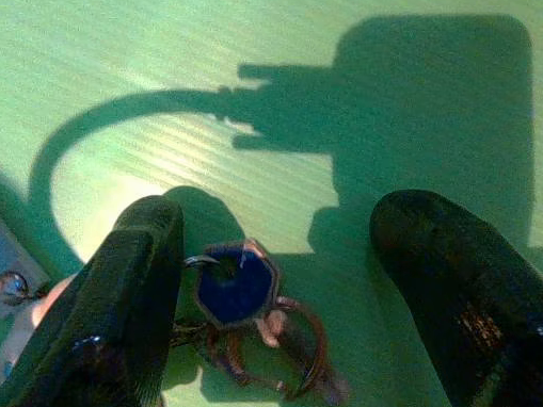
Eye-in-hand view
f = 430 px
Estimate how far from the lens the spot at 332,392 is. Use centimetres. About 10.8 cm.
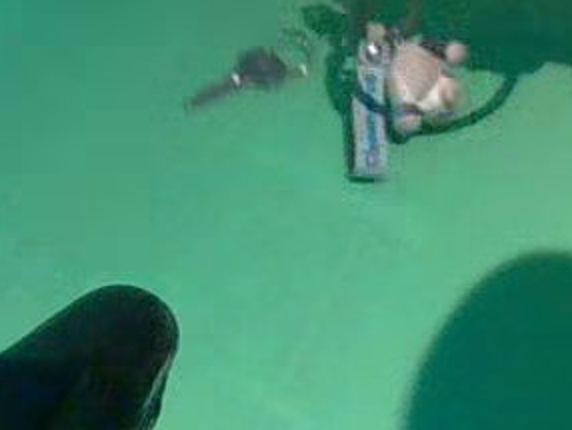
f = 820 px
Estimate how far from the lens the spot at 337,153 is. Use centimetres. About 35.3 cm.
